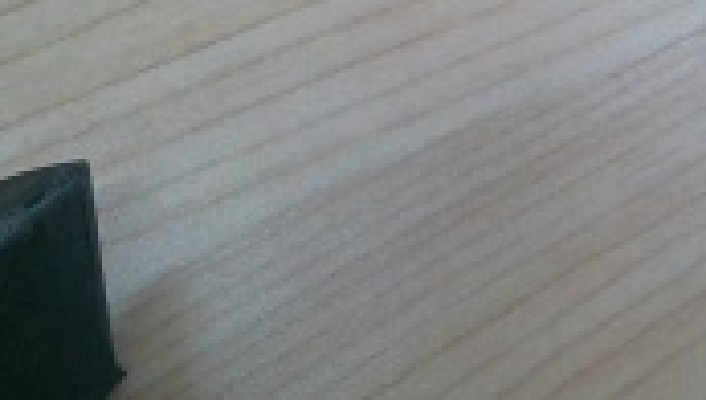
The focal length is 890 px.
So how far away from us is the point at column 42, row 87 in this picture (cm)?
11.6
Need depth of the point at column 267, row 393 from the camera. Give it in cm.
9.8
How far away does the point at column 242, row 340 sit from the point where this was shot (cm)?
10.1
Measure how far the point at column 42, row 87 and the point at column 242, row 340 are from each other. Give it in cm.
4.3
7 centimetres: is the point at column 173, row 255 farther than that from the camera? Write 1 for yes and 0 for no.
1
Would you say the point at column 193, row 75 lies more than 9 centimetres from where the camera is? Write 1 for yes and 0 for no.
1
